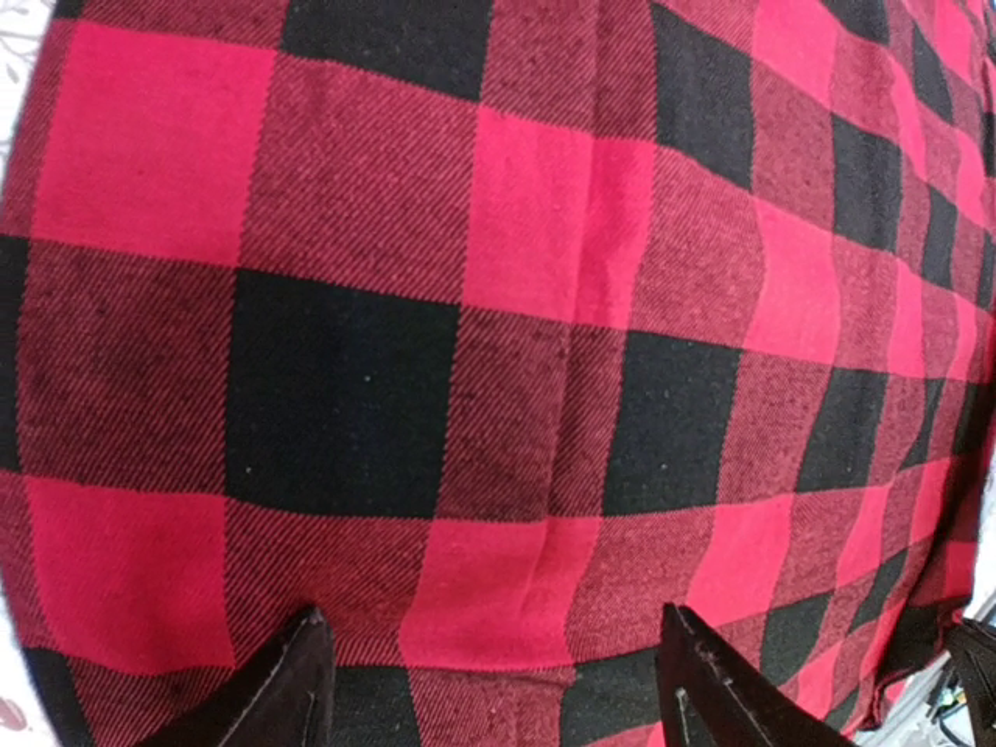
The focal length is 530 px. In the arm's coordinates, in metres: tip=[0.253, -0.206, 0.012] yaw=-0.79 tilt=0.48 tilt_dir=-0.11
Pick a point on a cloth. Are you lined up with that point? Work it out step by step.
Cloth: at (489, 330)
Spot straight below the gripper: (473, 603)
Gap right in the picture ≈ 0.004 m
Gap up in the picture ≈ 0.058 m
Picture right, in the arm's axes = (cos(yaw), sin(yaw)) = (cos(-0.79), sin(-0.79)) = (0.704, -0.710)
Picture up, in the arm's axes = (-sin(yaw), cos(yaw)) = (0.710, 0.704)
Move = gap right × picture right + gap up × picture up = 0.004 × (0.704, -0.710) + 0.058 × (0.710, 0.704) = (0.044, 0.038) m
Goal = tip + move = (0.253, -0.206) + (0.044, 0.038) = (0.297, -0.168) m
Length of the move = √(0.044² + 0.038²) = 0.058 m
Lined up (within 0.02 m)? 0.058 ≥ 0.02, so no
